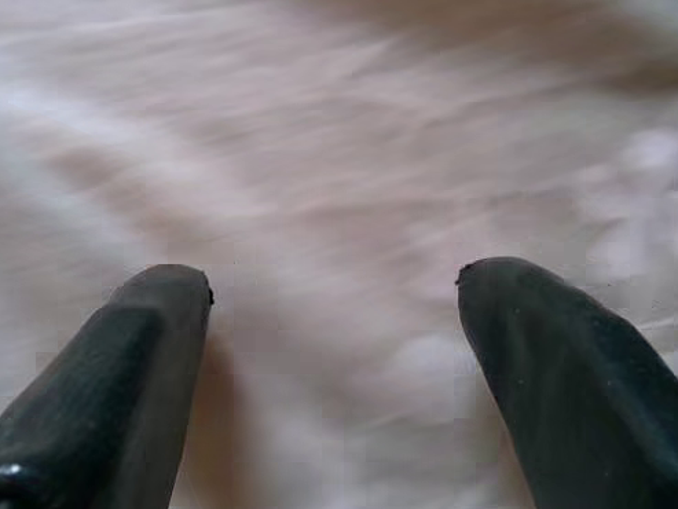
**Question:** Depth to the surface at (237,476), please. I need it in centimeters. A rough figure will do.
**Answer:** Estimated at 11 centimeters.

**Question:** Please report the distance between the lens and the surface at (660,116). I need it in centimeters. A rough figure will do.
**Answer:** It's 17 centimeters away.

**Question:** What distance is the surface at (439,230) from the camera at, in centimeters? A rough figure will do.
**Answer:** Maybe 13 centimeters.

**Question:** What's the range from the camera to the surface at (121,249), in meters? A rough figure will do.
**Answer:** The camera is 0.11 meters from the surface at (121,249).

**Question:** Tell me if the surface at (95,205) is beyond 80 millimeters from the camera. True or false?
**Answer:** true

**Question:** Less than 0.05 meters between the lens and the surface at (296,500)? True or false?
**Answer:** false

